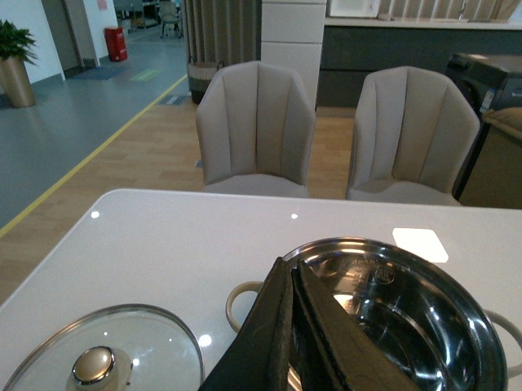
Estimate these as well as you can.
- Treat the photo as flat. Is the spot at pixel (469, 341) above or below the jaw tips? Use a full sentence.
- The spot at pixel (469, 341) appears below the jaw tips in the photo.
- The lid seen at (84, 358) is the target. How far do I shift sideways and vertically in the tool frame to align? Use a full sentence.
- To line the gripper up with the lid seen at (84, 358) in its own frame, it should move 20.5 cm left and 26.6 cm down.
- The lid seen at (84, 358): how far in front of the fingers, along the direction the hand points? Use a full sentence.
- Along the tool axis, the lid seen at (84, 358) sits beyond the tool tip by 14.7 cm.
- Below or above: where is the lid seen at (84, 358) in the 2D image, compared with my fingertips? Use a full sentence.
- The lid seen at (84, 358) appears below the fingertips in the 2D image.
